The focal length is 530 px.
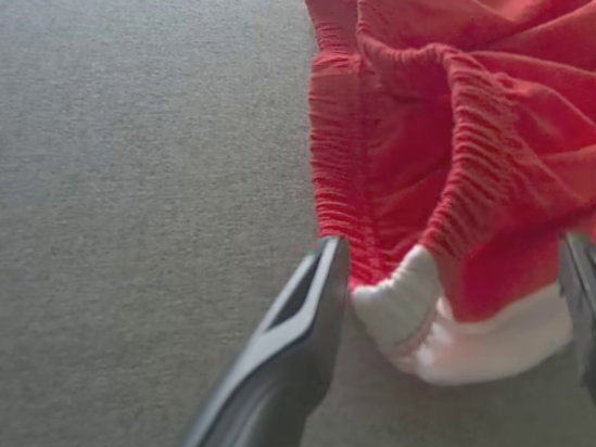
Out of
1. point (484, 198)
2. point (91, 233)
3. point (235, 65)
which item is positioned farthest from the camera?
point (235, 65)

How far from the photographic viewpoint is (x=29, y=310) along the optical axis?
149 mm

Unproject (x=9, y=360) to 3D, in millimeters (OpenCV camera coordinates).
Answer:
(-64, 30, 143)

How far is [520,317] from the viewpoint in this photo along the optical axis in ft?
0.405

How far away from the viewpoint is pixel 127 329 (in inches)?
5.73

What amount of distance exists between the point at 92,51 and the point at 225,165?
0.074 m

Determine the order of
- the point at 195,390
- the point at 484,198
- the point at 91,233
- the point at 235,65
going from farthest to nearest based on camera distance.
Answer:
the point at 235,65 > the point at 91,233 > the point at 195,390 > the point at 484,198

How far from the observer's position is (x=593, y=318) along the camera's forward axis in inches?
2.92

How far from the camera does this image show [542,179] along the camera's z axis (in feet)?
0.418

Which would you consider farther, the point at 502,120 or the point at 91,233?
the point at 91,233

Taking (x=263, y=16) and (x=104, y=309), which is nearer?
(x=104, y=309)

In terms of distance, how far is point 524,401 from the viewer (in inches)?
5.21

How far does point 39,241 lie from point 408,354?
0.102 m

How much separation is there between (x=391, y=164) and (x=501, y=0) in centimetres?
10.8

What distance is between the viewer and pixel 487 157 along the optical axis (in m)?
0.116

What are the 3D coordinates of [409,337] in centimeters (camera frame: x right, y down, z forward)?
(2.4, 2.5, 11.7)

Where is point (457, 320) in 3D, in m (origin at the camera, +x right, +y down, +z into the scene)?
(0.036, 0.023, 0.121)

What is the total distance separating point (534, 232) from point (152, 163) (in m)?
0.115

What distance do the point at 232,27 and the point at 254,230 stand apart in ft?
0.327

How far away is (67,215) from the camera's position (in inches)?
6.50

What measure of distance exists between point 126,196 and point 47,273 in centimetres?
2.8

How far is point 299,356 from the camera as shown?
0.080 m
